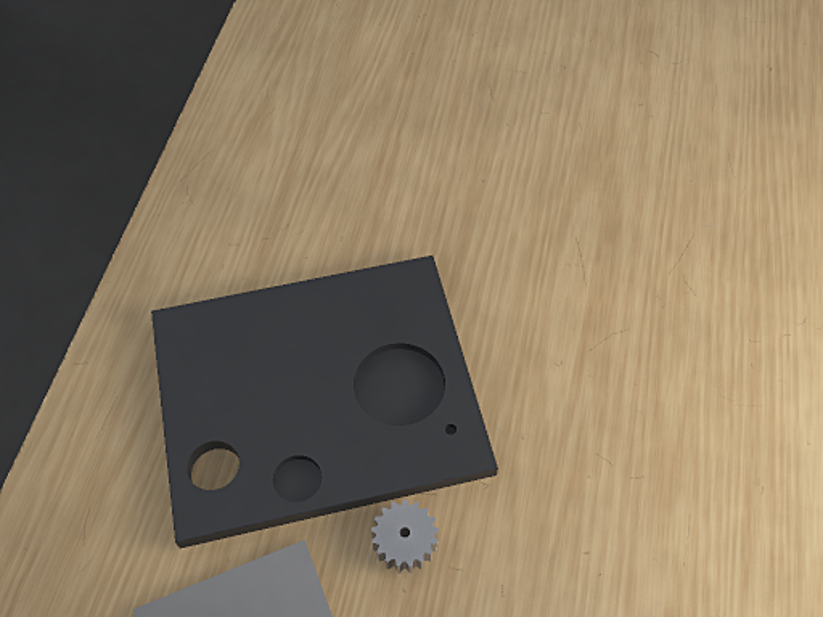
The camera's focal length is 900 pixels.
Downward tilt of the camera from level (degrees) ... 59
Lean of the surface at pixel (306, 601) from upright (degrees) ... 90
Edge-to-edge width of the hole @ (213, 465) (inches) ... 1.1
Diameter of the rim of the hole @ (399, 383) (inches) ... 2.1
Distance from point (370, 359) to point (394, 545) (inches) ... 4.7
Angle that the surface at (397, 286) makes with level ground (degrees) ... 0
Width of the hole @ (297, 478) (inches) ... 1.1
